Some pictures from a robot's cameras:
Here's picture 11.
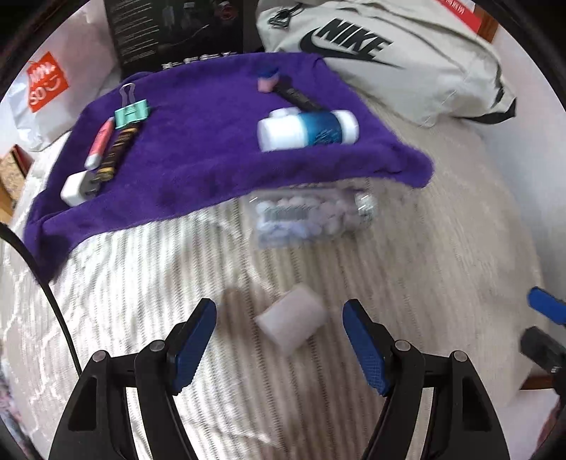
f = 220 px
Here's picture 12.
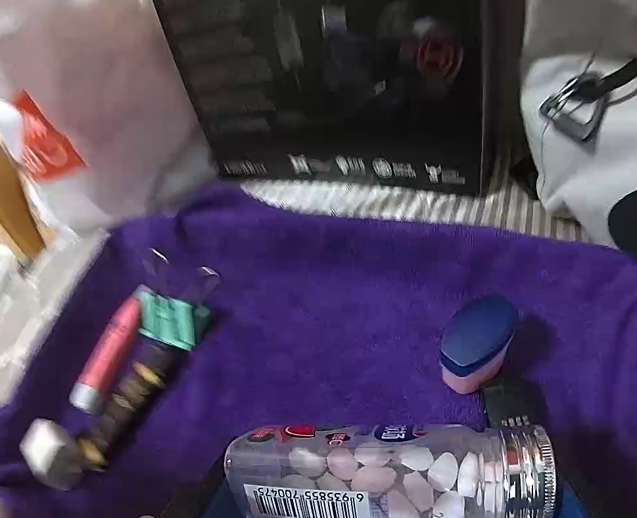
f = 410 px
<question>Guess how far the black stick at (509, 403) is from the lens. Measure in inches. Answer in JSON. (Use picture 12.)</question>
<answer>{"answer_in": 5.5}</answer>
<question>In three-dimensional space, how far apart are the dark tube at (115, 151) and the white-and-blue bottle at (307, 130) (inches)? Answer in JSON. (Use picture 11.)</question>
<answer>{"answer_in": 7.3}</answer>
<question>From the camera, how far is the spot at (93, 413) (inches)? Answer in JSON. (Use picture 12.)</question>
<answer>{"answer_in": 8.0}</answer>
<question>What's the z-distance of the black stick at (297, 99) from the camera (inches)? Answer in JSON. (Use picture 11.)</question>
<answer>{"answer_in": 7.6}</answer>
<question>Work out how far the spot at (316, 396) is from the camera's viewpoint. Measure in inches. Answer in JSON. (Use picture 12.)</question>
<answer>{"answer_in": 7.0}</answer>
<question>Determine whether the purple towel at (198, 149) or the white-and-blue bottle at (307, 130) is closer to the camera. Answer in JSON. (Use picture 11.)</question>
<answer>{"answer": "white-and-blue bottle"}</answer>
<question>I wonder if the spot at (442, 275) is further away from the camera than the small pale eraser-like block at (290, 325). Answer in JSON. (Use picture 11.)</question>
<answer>{"answer": true}</answer>
